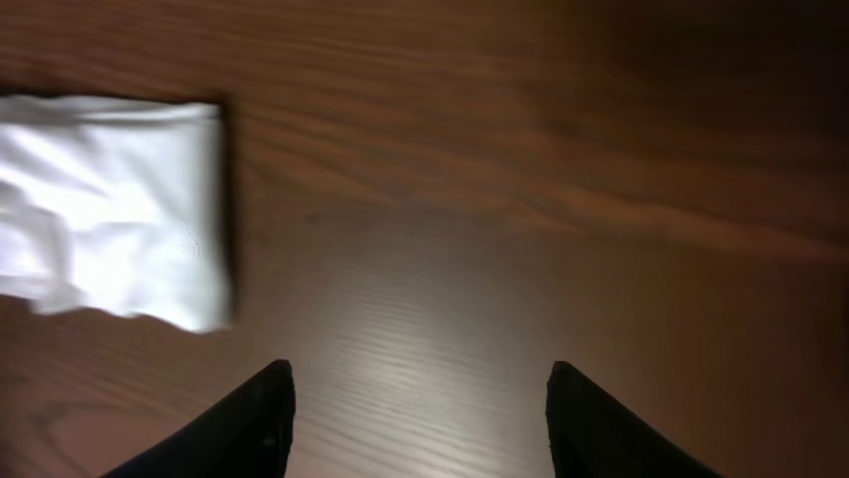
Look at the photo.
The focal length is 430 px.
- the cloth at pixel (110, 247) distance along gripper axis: 195 millimeters.
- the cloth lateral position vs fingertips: Left: 218 millimeters.
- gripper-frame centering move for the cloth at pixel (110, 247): Left: 218 millimeters, down: 59 millimeters.
